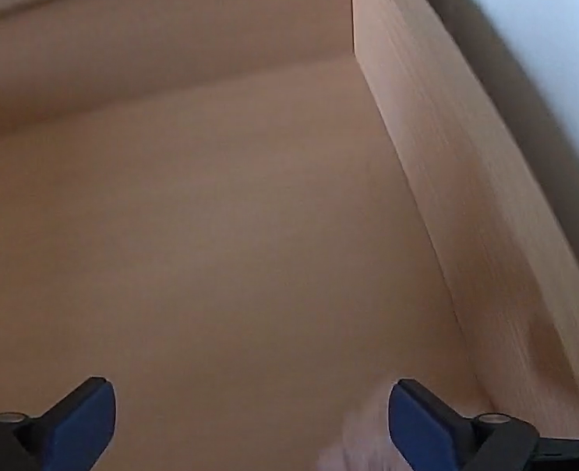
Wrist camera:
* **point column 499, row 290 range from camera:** 8.1 inches.
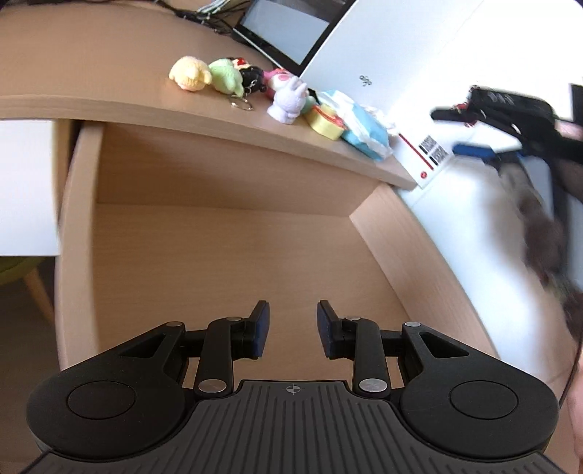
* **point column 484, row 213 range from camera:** 13.0 inches.
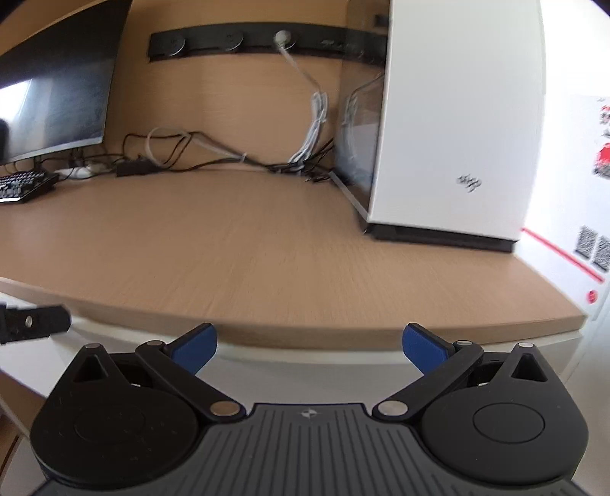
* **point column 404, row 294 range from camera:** 6.7 inches.
